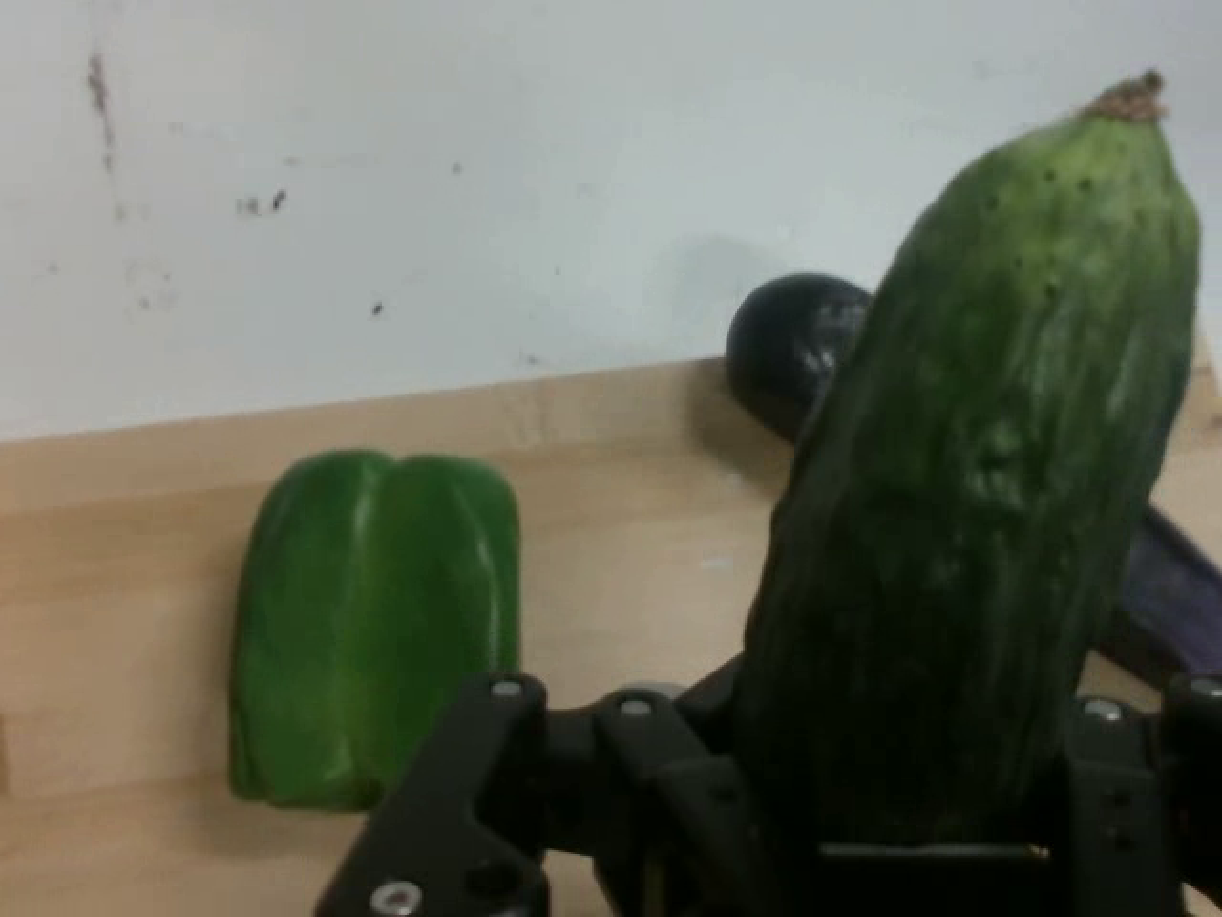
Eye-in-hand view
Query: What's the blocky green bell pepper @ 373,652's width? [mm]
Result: 61
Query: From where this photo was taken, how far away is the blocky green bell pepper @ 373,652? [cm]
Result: 24
